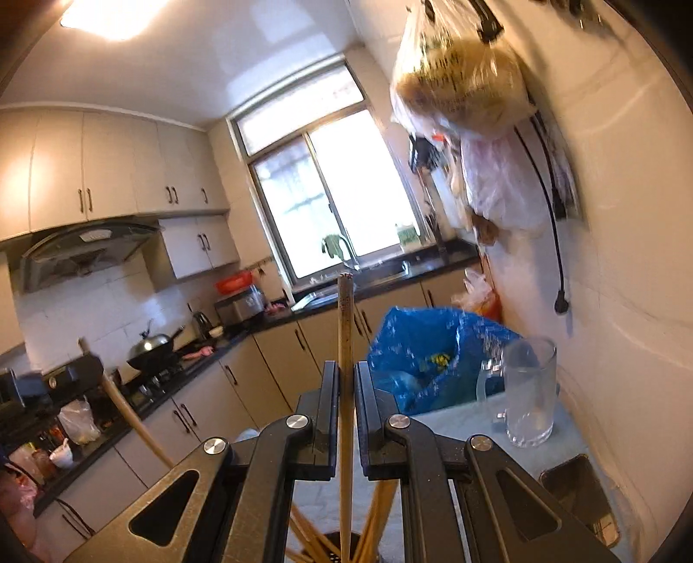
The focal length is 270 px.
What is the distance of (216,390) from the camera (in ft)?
4.038

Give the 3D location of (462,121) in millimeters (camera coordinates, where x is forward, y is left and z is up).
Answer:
(332, -198, 293)

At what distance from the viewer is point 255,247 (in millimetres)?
2072

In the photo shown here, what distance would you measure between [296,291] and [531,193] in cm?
184.1

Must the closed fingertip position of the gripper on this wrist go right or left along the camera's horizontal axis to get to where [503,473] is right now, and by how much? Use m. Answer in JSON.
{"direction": "right", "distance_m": 0.045}

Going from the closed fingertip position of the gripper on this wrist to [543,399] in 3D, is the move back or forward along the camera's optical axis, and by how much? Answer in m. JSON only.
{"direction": "forward", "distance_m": 0.134}

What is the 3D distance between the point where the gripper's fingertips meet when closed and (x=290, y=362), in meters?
1.590

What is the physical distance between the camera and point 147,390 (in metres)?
0.955

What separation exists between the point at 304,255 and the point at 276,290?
0.361 metres

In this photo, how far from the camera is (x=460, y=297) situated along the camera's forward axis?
3.704 ft

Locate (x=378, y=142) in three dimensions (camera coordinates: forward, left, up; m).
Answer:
(1.726, -0.274, 1.168)

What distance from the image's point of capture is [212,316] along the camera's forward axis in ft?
6.474

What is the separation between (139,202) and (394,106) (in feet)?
4.892

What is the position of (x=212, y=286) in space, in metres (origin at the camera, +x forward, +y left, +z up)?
(2.067, 1.096, 0.106)

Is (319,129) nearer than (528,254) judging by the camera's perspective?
No

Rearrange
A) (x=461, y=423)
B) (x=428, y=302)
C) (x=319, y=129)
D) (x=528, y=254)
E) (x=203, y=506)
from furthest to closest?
1. (x=319, y=129)
2. (x=428, y=302)
3. (x=528, y=254)
4. (x=461, y=423)
5. (x=203, y=506)

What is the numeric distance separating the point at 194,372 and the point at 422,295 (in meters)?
1.219

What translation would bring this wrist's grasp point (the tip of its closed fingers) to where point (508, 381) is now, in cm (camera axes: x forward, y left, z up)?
(16.2, -22.0, -7.2)

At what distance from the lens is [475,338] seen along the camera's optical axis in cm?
56.7

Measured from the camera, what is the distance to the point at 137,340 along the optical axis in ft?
4.301

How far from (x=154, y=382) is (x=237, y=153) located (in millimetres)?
1865

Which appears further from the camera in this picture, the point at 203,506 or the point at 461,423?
the point at 461,423

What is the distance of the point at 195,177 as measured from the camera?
5.493 ft

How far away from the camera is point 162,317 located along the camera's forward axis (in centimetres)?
155.2

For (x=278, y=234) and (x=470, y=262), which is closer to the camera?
(x=470, y=262)

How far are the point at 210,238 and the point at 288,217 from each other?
0.662 meters

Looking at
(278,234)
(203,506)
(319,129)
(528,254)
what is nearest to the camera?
(203,506)
